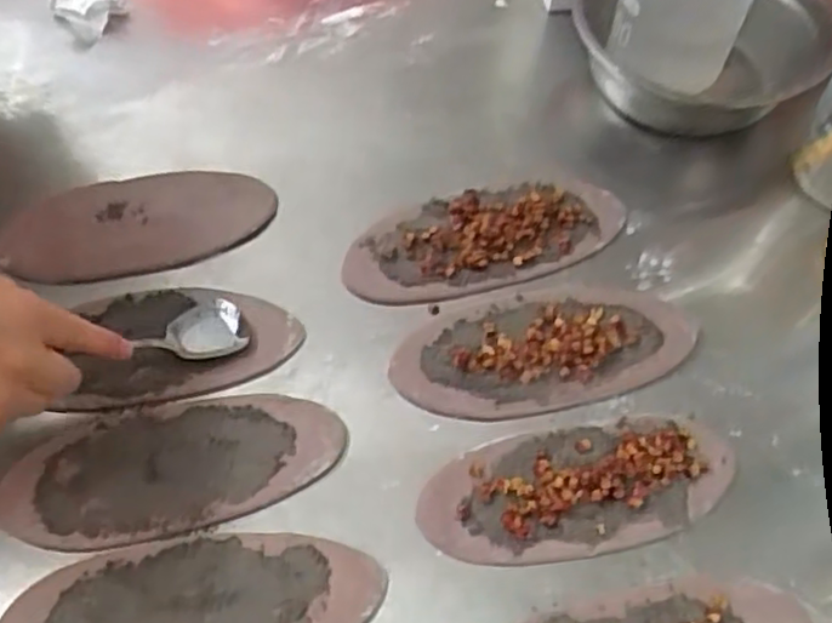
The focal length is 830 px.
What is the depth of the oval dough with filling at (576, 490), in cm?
47.5
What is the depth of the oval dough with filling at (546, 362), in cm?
52.2
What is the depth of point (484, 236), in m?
0.564
